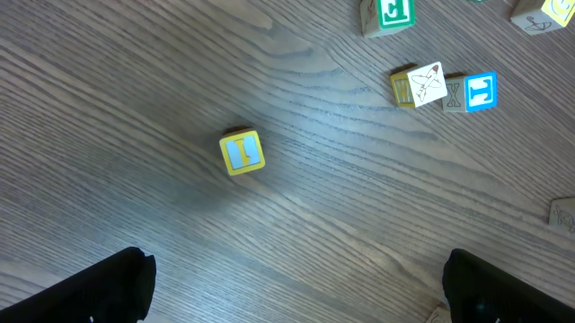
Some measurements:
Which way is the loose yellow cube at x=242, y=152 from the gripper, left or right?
Left.
